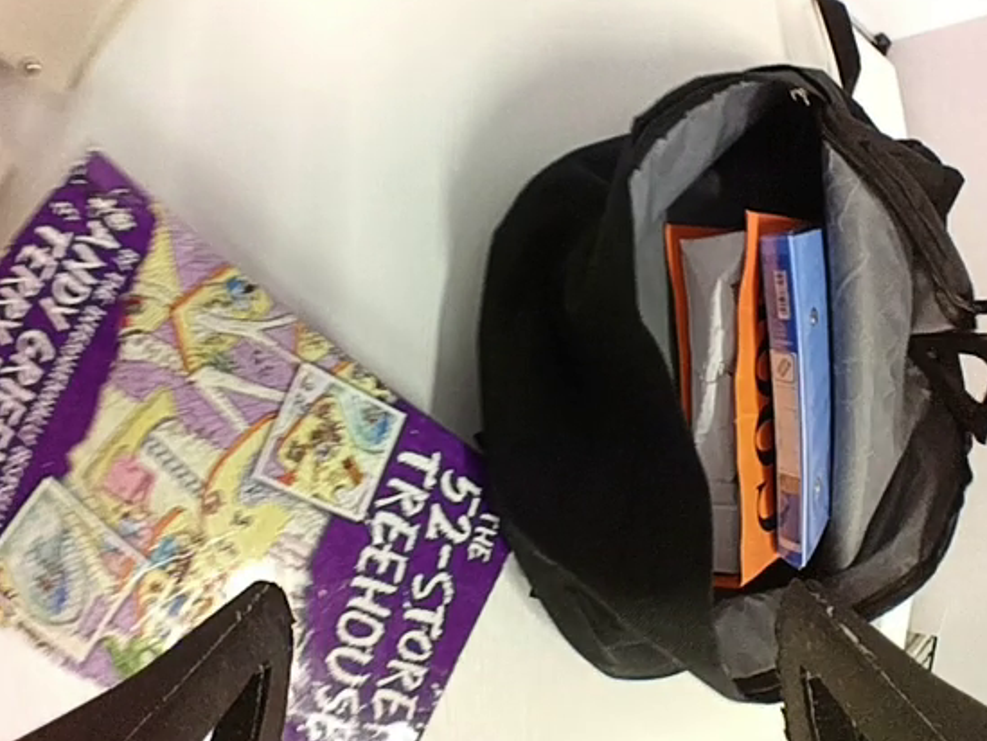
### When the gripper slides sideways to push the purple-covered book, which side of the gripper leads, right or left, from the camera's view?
left

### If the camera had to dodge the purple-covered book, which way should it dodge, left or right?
right

